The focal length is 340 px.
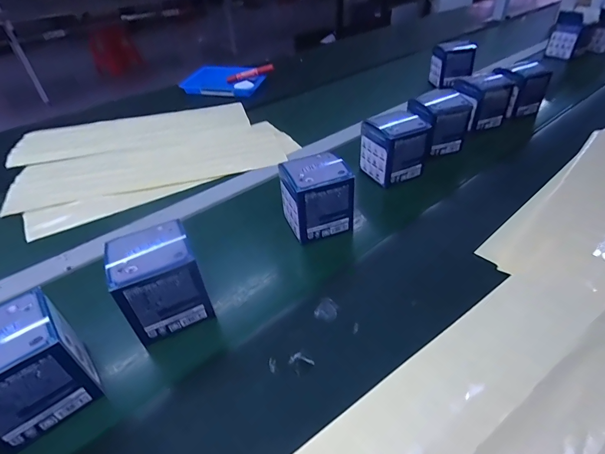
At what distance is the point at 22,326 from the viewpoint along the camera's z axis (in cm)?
29.0

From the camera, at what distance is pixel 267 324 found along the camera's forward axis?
387mm

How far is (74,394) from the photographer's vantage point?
0.313m

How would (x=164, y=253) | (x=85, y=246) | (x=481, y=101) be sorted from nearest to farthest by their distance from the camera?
(x=164, y=253)
(x=85, y=246)
(x=481, y=101)

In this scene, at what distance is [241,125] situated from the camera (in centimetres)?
77.8

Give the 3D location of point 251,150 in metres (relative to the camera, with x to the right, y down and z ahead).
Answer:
(-0.104, -0.157, 0.710)

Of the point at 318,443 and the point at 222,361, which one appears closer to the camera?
the point at 318,443

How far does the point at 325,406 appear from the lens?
323 millimetres

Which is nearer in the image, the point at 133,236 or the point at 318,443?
the point at 318,443

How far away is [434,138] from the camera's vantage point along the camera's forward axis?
0.622 meters

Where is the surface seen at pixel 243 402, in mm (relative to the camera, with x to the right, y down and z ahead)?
(-57, 169, 331)

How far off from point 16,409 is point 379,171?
0.528m

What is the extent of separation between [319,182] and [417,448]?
0.296 meters

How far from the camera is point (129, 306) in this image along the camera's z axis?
33.6 cm

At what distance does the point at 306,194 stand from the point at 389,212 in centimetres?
23.3

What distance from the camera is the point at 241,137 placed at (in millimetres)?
745

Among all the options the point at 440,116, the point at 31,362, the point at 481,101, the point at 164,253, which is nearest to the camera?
the point at 31,362

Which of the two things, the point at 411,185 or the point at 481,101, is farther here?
the point at 481,101

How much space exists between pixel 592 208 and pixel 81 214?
116.7cm

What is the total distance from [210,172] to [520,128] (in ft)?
2.248

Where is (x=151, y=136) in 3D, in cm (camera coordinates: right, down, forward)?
(-32.0, -19.3, 73.0)

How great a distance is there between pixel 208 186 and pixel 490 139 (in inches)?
24.03

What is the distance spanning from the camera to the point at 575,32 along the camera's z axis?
0.982 metres
